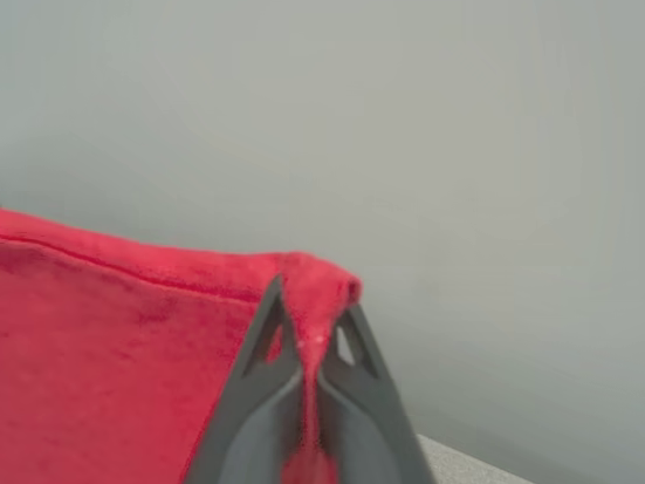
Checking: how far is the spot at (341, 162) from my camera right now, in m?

0.539 metres

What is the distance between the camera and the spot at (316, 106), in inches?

20.5 inches

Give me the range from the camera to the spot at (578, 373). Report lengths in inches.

21.3 inches

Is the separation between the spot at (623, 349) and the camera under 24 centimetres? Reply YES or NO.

NO

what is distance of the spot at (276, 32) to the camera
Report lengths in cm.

50.2 centimetres

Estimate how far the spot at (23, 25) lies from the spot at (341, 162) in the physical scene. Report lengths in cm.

42.0 centimetres

